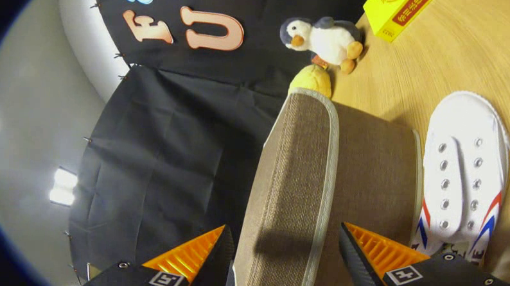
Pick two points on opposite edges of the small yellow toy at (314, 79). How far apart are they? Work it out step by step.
Real size ≈ 10.6 cm
Endpoints: (294, 76), (331, 82)
Size in the image = √((331 - 294)² + (82 - 76)²) = 37 px
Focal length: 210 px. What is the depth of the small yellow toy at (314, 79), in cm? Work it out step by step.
Depth = focal length × real size / size in the image = 210 × 10.6 / 37 = 60.2 cm
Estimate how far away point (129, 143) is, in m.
1.039
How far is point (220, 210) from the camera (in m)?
1.060
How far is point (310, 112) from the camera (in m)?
0.171
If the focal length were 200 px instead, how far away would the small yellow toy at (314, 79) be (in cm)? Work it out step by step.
Depth = focal length × real size / size in the image = 200 × 10.6 / 37 = 57.3 cm
